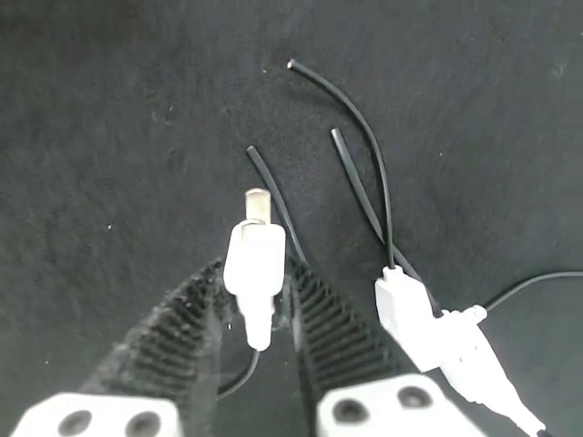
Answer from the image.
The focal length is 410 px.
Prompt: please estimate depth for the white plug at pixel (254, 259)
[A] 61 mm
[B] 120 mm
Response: [B] 120 mm

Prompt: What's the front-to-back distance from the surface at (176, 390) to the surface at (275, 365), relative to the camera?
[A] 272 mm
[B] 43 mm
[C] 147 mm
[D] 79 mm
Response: [C] 147 mm

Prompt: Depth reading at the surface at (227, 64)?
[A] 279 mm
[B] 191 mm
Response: [B] 191 mm

